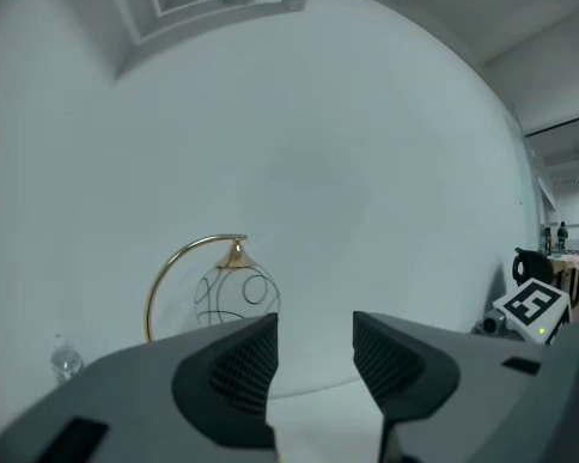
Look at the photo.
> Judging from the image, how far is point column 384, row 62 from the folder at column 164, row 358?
No folder in this image
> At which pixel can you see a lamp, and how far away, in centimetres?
column 225, row 290, 35.5 cm
